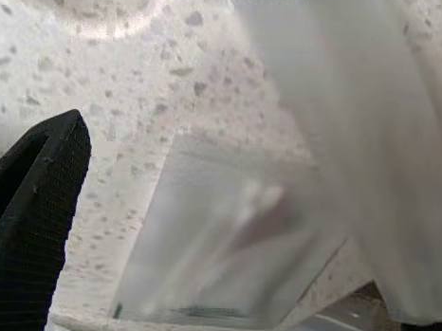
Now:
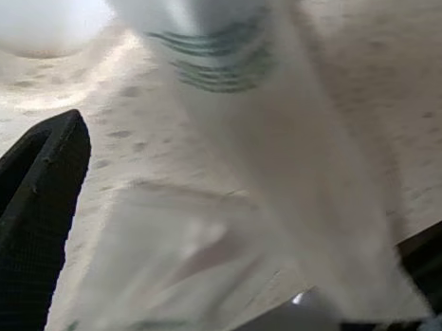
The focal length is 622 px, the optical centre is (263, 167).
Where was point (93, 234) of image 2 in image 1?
[145, 197]
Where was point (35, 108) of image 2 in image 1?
[98, 37]
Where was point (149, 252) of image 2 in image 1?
[202, 218]
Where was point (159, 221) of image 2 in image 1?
[215, 180]
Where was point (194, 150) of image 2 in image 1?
[255, 94]
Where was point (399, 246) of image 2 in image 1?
out of view
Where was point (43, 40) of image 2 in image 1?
out of view
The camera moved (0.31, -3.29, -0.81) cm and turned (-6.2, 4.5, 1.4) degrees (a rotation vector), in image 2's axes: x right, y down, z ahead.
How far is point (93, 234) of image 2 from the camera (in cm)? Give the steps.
Same point in image 1: (145, 197)
Lens distortion: small
With the camera's turn undone = (145, 197) rotated by (6.2, -4.5, -1.4) degrees = (93, 133)
Shift in y = 133 - 234 = -101 px
Pixels from centre = 133 - 167 = -34 px
Depth = (focal length * move down - pixels from centre * move ahead) / shift = (622 * (-3.29) - (-34) * (-0.81)) / (-101) = (-2046.38 - 27.54) / (-101) = -2073.92 / (-101) = 20.5 cm
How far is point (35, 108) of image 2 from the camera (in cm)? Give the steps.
Same point in image 1: (98, 37)
Lens distortion: small
With the camera's turn undone = (98, 37) rotated by (6.2, -4.5, -1.4) degrees = (35, -34)
Shift in y = -34 - 108 = -142 px
Pixels from centre = -34 - 167 = -201 px
Depth = (focal length * move down - pixels from centre * move ahead) / shift = (622 * (-3.29) - (-201) * (-0.81)) / (-142) = (-2046.38 - 162.81) / (-142) = -2209.19 / (-142) = 15.6 cm
